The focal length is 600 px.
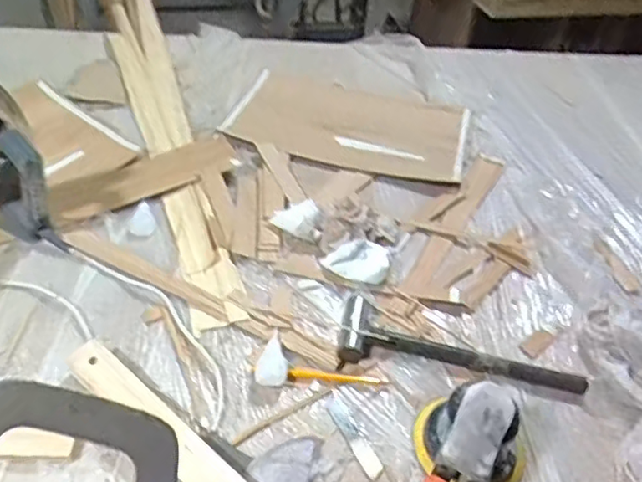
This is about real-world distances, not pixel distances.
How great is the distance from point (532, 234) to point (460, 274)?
15.0 cm

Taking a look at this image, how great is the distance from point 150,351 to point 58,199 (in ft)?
1.091

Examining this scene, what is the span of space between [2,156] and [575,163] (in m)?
0.950

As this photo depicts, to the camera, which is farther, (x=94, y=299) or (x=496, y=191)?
(x=496, y=191)

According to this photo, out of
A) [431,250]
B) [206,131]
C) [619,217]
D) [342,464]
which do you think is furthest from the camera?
[206,131]

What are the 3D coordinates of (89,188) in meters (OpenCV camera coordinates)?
(-0.353, -0.080, 0.906)

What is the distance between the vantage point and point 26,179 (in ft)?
2.426

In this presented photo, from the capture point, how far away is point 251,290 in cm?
78.8

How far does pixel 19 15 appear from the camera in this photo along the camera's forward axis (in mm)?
1957

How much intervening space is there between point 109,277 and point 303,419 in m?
0.326

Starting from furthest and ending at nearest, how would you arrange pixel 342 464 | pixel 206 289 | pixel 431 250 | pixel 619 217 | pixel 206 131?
pixel 206 131 > pixel 619 217 > pixel 431 250 > pixel 206 289 > pixel 342 464

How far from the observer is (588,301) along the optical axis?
0.783 m

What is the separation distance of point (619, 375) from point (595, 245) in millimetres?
226

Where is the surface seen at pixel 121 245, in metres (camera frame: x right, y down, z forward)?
(-0.280, 0.006, 0.837)

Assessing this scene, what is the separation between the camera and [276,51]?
4.509 ft

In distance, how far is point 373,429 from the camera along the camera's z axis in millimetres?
646

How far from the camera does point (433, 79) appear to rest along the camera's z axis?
1362 mm

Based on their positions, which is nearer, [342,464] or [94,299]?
[342,464]

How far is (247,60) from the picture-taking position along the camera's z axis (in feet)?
4.514

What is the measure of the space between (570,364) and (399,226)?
32.1cm

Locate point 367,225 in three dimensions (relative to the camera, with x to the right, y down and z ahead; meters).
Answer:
(0.068, -0.023, 0.875)

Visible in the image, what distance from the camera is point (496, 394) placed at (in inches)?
22.97

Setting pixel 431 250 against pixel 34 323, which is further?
pixel 431 250
